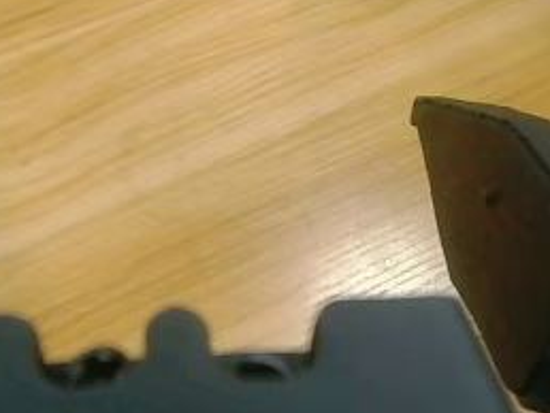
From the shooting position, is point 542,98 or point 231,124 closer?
point 231,124

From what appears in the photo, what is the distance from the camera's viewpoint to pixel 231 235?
297 millimetres

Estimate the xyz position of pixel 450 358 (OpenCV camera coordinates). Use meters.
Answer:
(0.014, 0.013, 0.057)

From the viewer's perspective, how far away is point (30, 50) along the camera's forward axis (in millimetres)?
293

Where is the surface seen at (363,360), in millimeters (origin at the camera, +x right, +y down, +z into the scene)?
(7, 13, 56)

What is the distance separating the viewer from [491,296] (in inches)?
4.14

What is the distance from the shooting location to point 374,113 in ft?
1.08

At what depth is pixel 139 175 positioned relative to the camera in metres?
0.29

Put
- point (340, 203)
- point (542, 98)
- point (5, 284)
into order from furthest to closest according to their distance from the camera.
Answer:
point (542, 98), point (340, 203), point (5, 284)

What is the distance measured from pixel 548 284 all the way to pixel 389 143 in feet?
0.79

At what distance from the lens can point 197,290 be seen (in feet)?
0.94

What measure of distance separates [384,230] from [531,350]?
22.2cm

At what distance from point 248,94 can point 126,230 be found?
0.09 m

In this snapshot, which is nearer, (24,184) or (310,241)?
(24,184)

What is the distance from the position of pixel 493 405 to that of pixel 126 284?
0.791 feet

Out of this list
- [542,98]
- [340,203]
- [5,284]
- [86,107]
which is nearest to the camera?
[5,284]

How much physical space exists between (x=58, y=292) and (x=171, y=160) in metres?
0.08

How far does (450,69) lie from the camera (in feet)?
1.14

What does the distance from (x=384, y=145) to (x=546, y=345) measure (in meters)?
0.24

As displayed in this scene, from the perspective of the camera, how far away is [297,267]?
0.30 m

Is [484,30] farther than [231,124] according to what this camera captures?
Yes

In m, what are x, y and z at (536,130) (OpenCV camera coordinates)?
(0.037, -0.011, 0.100)

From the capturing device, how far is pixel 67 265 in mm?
275
